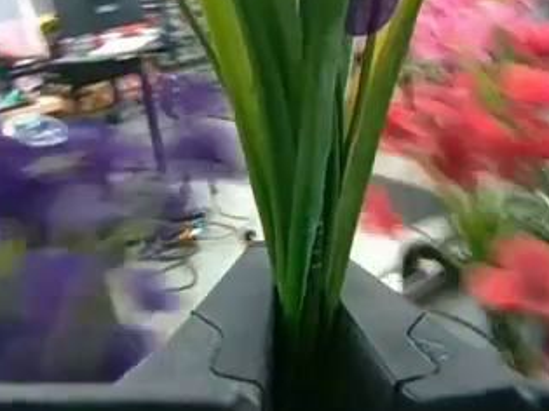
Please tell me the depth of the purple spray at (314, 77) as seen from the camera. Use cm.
7.8 centimetres
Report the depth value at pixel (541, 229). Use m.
0.301 metres
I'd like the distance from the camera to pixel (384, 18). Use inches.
3.3 inches
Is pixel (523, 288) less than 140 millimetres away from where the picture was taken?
no
